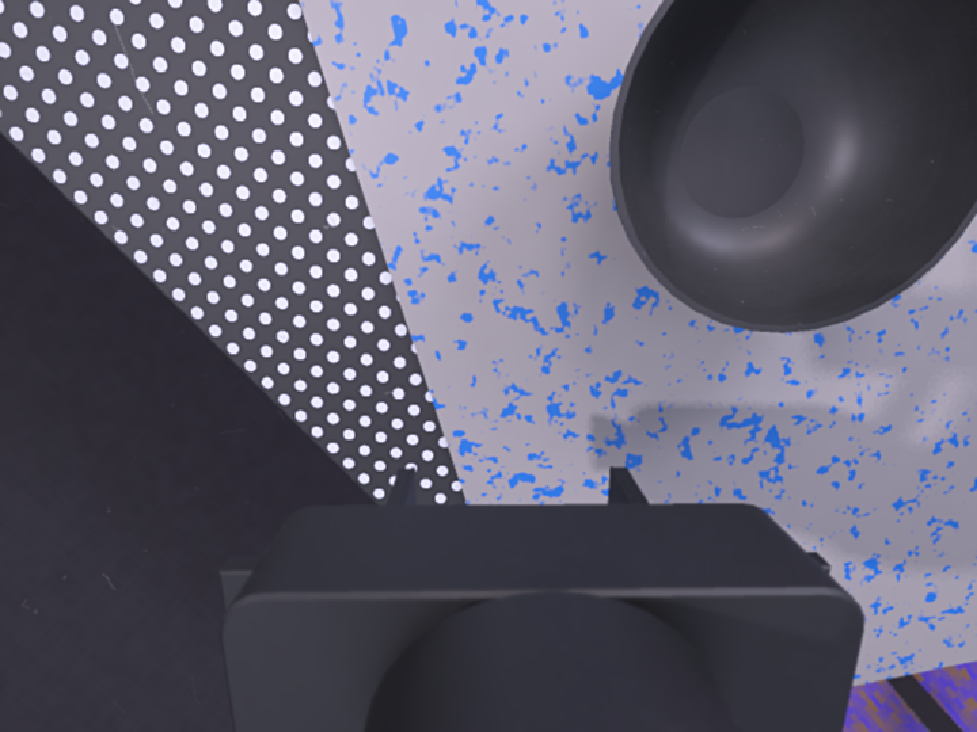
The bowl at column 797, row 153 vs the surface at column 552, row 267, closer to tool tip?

surface at column 552, row 267

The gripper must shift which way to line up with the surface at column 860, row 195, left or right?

right

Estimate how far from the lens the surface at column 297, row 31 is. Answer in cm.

23.5

